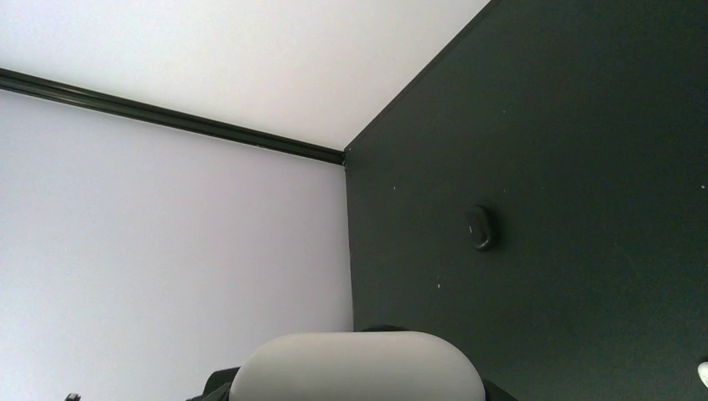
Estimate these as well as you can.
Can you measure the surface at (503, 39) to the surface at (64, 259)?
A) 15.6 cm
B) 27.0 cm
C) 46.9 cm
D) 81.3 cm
D
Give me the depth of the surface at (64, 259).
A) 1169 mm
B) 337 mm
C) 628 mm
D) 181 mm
C
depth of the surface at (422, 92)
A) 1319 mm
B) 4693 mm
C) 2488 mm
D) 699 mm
D
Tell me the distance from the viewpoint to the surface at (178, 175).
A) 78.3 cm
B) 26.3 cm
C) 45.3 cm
A
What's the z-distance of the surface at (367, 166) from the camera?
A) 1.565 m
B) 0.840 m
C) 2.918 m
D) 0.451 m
B
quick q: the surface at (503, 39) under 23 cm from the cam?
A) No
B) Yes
A
